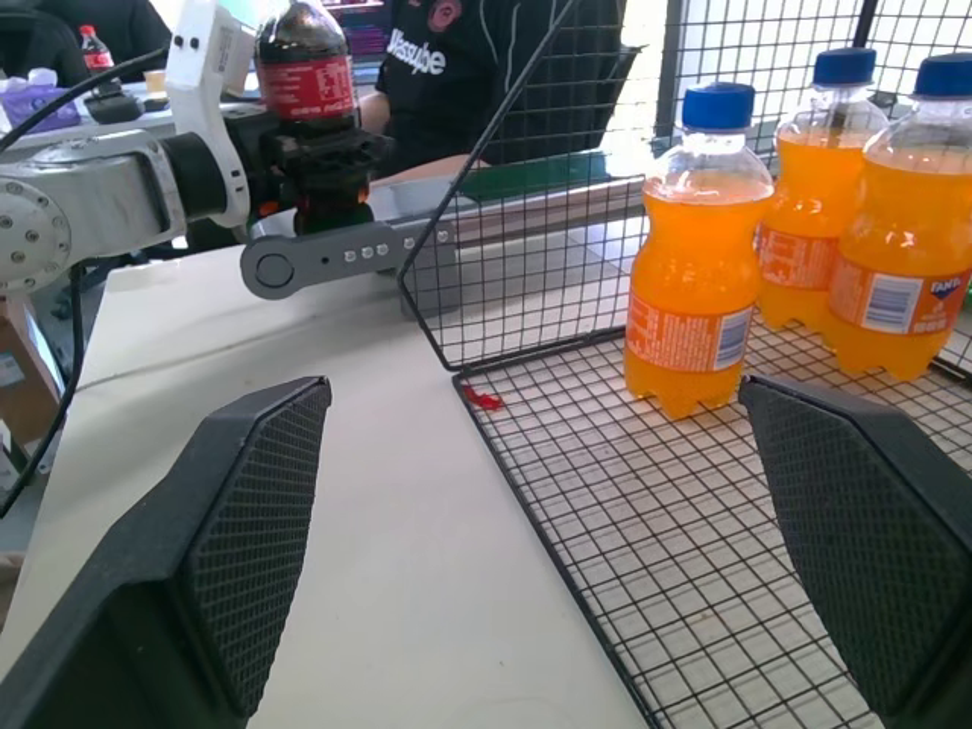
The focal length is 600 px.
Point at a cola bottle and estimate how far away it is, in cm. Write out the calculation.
Position in the image: (301, 44)
Opposite edges: (259, 73), (349, 62)
Size in pixels = sqrt((349 - 259)^2 + (73 - 62)^2) = 91 px
True size ≈ 5.6 cm
Distance from the camera = focal length * true size / size in pixels = 600 * 5.6 / 91 = 36.9 cm
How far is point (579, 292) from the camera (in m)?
0.45
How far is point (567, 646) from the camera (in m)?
0.22
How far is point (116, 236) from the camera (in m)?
0.32
